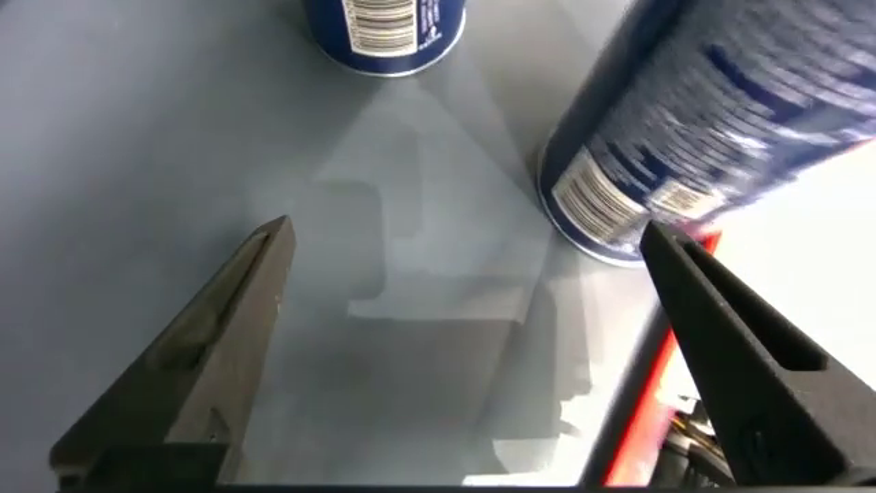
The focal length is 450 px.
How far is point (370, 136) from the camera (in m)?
0.187
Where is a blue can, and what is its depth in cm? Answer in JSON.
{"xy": [388, 36], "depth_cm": 16.3}
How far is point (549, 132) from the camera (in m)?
0.188
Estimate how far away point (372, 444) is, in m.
0.155
